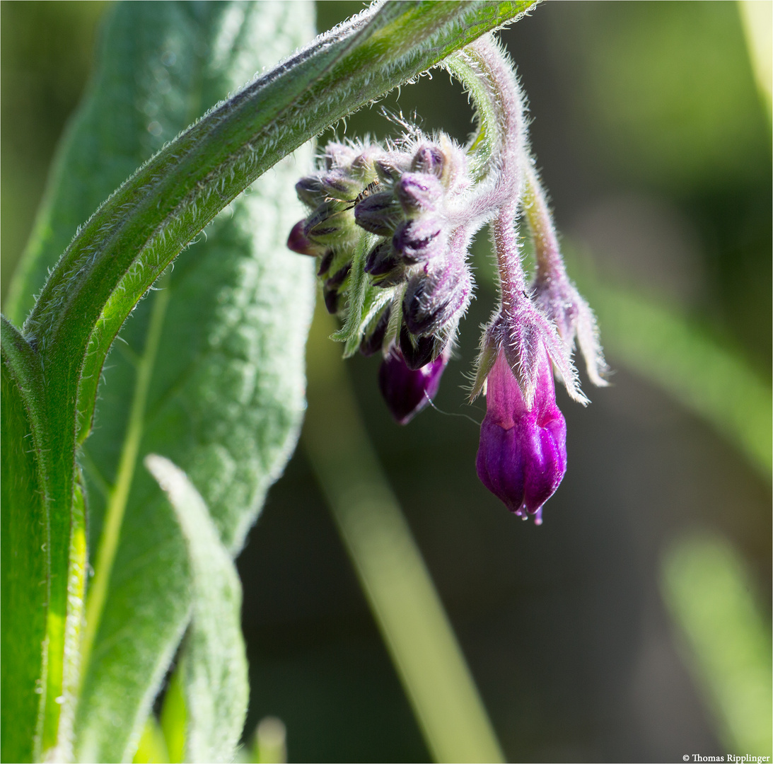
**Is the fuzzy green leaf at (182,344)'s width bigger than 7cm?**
no

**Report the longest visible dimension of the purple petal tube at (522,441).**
1.3cm

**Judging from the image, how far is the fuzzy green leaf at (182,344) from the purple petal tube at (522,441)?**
4.6cm

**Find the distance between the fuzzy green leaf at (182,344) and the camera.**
12.0cm

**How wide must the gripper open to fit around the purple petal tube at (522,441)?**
0.7cm

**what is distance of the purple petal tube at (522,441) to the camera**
8.9cm

